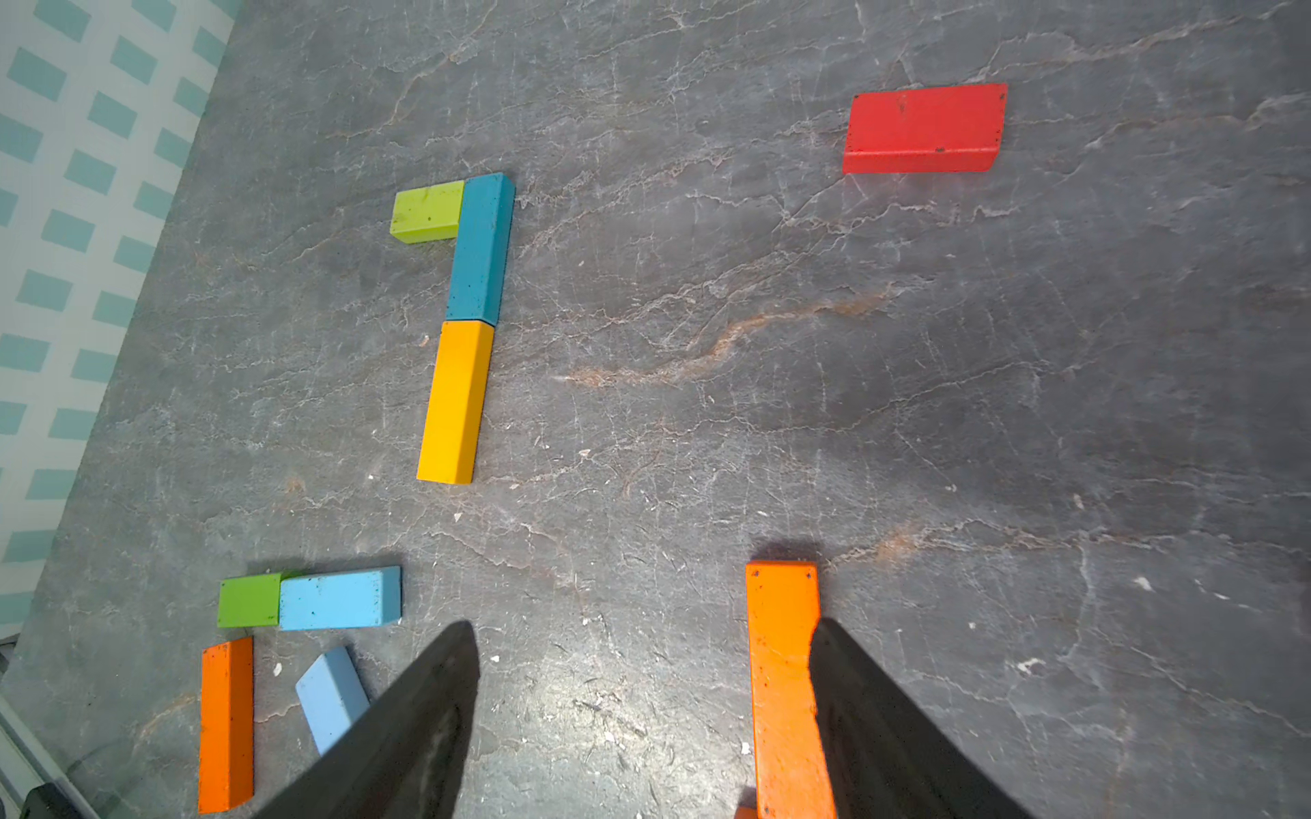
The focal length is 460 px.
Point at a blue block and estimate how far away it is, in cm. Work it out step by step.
Location: (489, 192)
Edge pixels: (471, 319), (491, 174)
Apparent span = √((491 - 471)² + (319 - 174)²) = 146 px
True span ≈ 8.8 cm
Depth = focal length · true span / apparent span = 460 · 8.8 / 146 = 27.7 cm
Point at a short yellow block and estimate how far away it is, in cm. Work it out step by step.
Location: (457, 396)
Edge pixels: (430, 397), (483, 405)
Apparent span = √((483 - 430)² + (405 - 397)²) = 54 px
True span ≈ 3.2 cm
Depth = focal length · true span / apparent span = 460 · 3.2 / 54 = 27.3 cm
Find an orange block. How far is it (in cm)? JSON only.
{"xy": [229, 661], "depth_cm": 30.0}
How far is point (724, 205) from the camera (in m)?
0.246
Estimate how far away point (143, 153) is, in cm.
50.0
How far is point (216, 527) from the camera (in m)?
0.349
